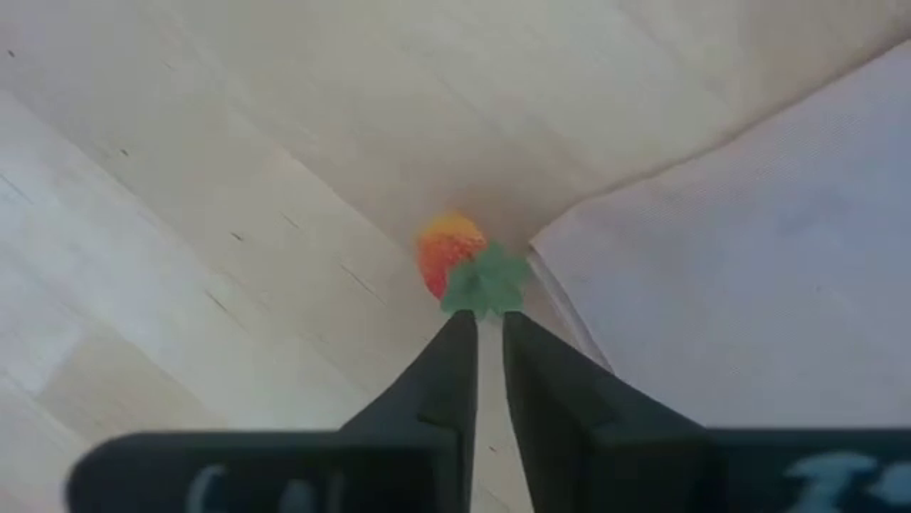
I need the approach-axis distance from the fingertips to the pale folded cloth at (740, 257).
approx. 2.0 centimeters
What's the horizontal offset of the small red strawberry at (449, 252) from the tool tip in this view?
1.2 centimeters to the left
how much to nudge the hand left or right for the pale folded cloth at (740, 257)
6.6 centimeters to the right
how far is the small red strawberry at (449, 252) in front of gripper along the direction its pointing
approx. 2.7 centimeters
